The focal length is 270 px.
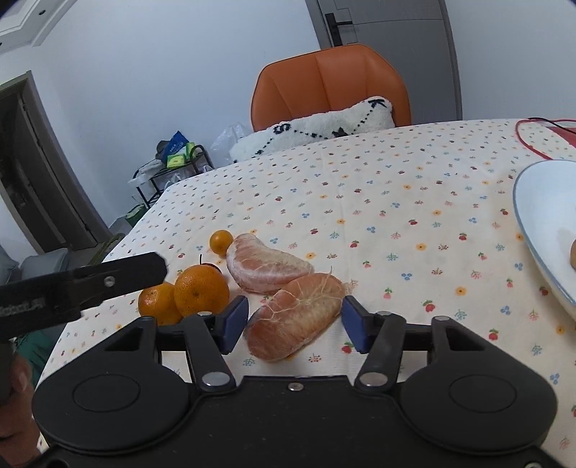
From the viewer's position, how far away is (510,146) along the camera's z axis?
26.3cm

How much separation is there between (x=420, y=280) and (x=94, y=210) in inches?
113.88

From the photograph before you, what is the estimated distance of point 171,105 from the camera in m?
1.655

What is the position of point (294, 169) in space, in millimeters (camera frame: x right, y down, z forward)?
(-3, -93, 358)

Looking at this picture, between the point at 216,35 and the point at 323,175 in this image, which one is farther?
the point at 216,35

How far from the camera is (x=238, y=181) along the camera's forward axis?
0.388m

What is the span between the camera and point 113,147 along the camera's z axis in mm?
1872

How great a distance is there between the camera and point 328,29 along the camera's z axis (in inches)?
49.61

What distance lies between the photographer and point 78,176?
191.9 cm

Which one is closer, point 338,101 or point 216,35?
point 338,101

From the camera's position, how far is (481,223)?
184mm

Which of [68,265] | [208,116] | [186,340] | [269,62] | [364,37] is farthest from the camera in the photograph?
[208,116]

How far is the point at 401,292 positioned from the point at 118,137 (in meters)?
2.460

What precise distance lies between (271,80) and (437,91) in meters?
1.313

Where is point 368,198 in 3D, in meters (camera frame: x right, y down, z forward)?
(0.071, -0.039, 0.259)

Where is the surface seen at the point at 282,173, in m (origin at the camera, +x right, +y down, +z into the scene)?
(-0.020, -0.089, 0.366)

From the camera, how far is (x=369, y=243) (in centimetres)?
20.6

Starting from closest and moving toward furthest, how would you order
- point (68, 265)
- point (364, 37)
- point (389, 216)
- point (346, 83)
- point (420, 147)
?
point (389, 216)
point (420, 147)
point (346, 83)
point (68, 265)
point (364, 37)

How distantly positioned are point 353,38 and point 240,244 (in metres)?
1.660

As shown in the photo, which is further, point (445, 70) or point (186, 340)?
point (445, 70)

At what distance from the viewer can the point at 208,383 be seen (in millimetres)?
54

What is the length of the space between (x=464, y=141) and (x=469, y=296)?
266mm

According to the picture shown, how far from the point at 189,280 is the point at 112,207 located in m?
2.836
